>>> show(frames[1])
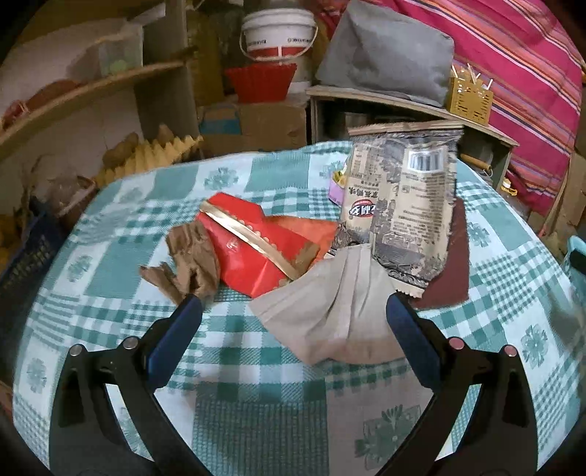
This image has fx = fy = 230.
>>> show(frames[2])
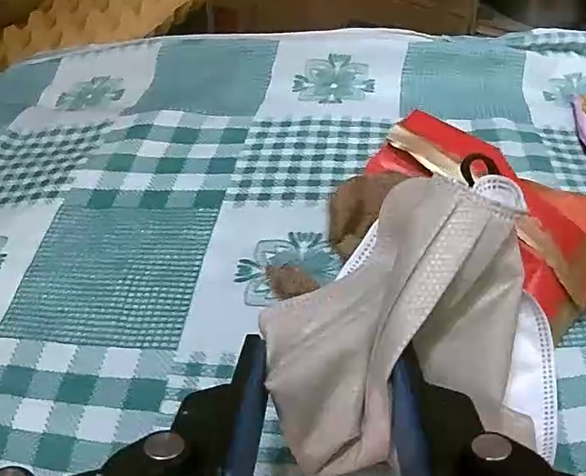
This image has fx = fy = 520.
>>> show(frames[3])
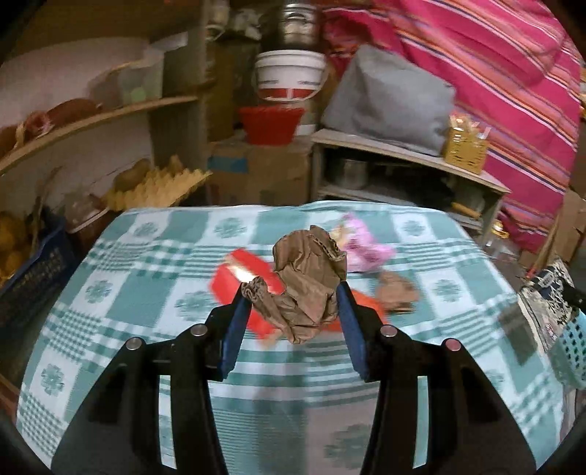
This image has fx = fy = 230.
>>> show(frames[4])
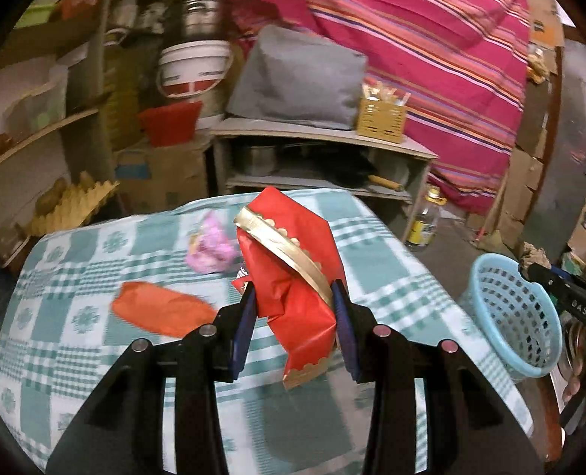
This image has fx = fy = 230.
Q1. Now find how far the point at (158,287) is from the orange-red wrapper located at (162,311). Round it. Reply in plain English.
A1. The distance from the orange-red wrapper located at (162,311) to the point at (158,287) is 4 centimeters.

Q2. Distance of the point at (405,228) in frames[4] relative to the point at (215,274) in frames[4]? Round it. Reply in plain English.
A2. The distance separating the point at (215,274) in frames[4] and the point at (405,228) in frames[4] is roughly 81 centimeters.

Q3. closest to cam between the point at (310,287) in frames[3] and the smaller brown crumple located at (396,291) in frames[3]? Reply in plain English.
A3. Of the point at (310,287) in frames[3] and the smaller brown crumple located at (396,291) in frames[3], the lower depth value goes to the point at (310,287) in frames[3].

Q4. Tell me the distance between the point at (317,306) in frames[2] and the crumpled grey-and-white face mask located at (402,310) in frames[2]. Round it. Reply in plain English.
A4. A straight line from the point at (317,306) in frames[2] to the crumpled grey-and-white face mask located at (402,310) in frames[2] would be 2 centimeters long.

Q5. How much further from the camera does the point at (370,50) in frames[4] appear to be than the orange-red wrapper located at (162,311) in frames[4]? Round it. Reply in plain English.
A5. How much farther the point at (370,50) in frames[4] is than the orange-red wrapper located at (162,311) in frames[4] from the camera: 49 centimeters.

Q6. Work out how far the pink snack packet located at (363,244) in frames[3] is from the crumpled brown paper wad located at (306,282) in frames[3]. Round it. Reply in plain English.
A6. The estimated distance from the crumpled brown paper wad located at (306,282) in frames[3] to the pink snack packet located at (363,244) in frames[3] is 16 centimeters.

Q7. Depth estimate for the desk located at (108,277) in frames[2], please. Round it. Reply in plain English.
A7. Along the camera's viewing axis, the desk located at (108,277) in frames[2] is 20 centimeters out.

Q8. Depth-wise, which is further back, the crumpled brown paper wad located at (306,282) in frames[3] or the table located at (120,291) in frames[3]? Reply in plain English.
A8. Of the crumpled brown paper wad located at (306,282) in frames[3] and the table located at (120,291) in frames[3], the one farther from the camera is the table.

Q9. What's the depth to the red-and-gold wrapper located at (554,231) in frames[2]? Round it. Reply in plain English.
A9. The z-distance from the camera to the red-and-gold wrapper located at (554,231) in frames[2] is 17 centimeters.

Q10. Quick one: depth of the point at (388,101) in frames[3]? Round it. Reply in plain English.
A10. The estimated depth of the point at (388,101) in frames[3] from the camera is 64 centimeters.

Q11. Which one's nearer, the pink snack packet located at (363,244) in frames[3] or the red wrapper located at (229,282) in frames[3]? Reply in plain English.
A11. Checking the pink snack packet located at (363,244) in frames[3] against the red wrapper located at (229,282) in frames[3], the one with less depth is the red wrapper.

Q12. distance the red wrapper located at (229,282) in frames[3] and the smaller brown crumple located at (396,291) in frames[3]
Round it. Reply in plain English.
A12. The straight-line distance between the red wrapper located at (229,282) in frames[3] and the smaller brown crumple located at (396,291) in frames[3] is 17 centimeters.

